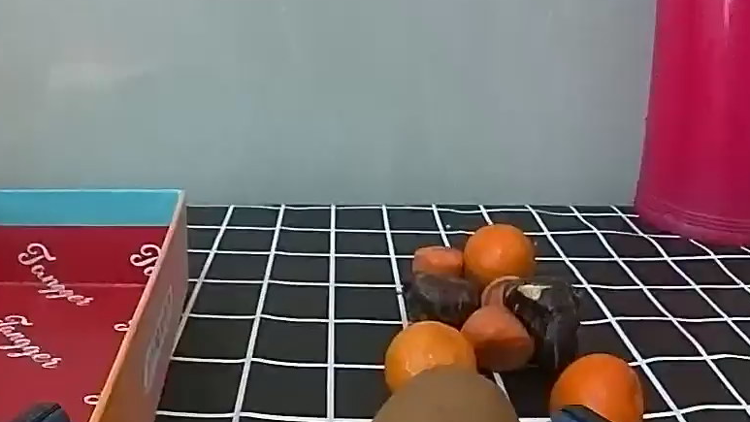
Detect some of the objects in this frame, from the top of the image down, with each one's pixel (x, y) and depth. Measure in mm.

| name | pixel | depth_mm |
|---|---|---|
| brown nut | [442, 260] | 411 |
| brown nut | [451, 300] | 361 |
| brown nut | [550, 310] | 318 |
| brown nut | [501, 342] | 321 |
| orange tangerine | [421, 346] | 292 |

